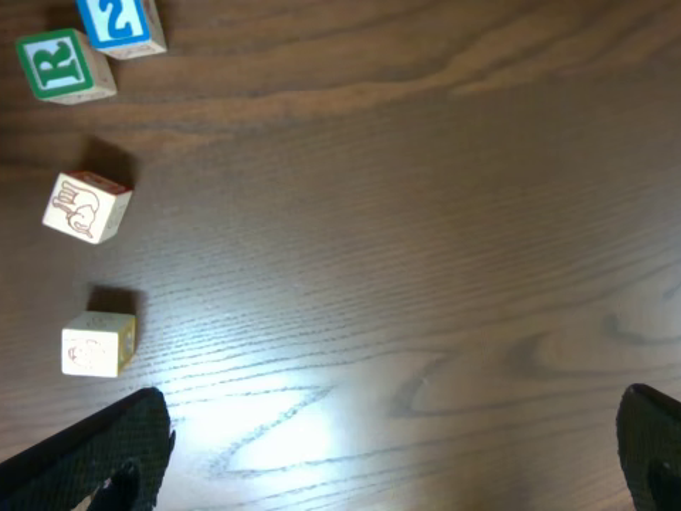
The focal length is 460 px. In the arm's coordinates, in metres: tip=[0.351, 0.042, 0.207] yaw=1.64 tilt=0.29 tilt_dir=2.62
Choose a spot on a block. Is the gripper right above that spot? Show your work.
Block: pixel (67, 70)
Where the gripper would land: (332, 245)
Offset right in the picture ≈ -0.135 m
Offset up in the picture ≈ 0.100 m
Picture right, in the arm's axes = (cos(yaw), sin(yaw)) = (cos(1.64), sin(1.64)) = (-0.069, 0.998)
Picture up, in the arm's axes = (-sin(yaw), cos(yaw)) = (-0.998, -0.069)
Move = offset right × picture right + offset up × picture up = -0.135 × (-0.069, 0.998) + 0.100 × (-0.998, -0.069) = (-0.090, -0.142) m
Goal = tip + move = (0.351, 0.042) + (-0.090, -0.142) = (0.261, -0.100) m
Distance to move = √((-0.090)² + (-0.142)²) = 0.168 m
Lined up (within 0.02 m)? 0.168 ≥ 0.02, so no
